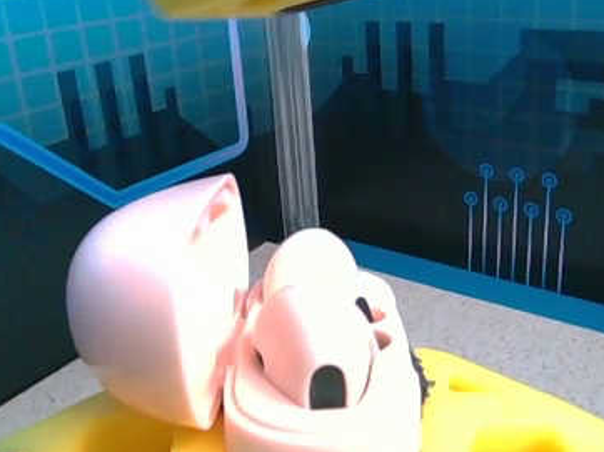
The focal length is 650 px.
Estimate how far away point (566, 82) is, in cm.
67.5
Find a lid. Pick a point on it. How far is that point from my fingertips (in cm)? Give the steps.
Where the fingertips would meet: at (324, 389), depth ≈ 9.3 cm
Lid: at (157, 281), depth ≈ 6.6 cm
Ahead = object depth - fingertip depth = 6.6 - 9.3 = -2.7 cm
Right of the fingertips ≈ -1.7 cm
Down from the fingertips ≈ -2.1 cm
Straight-line distance = √(ahead² + right² + down²) = √((-2.7)² + (-1.7)² + (-2.1)²) = 3.8 cm
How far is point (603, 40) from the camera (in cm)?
64.1
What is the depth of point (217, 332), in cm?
7.1
